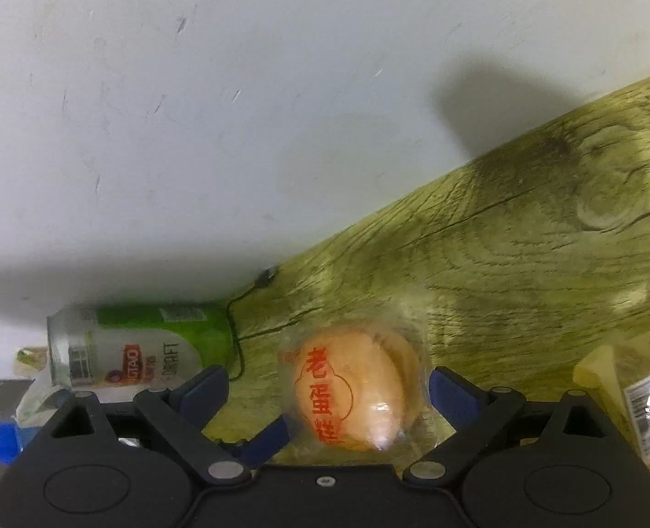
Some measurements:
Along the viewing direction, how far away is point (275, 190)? 16 cm
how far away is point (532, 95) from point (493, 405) 12 cm
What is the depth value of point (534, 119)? 13 cm
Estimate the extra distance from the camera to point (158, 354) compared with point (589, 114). 12 cm
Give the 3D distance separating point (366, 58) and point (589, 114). 12 cm
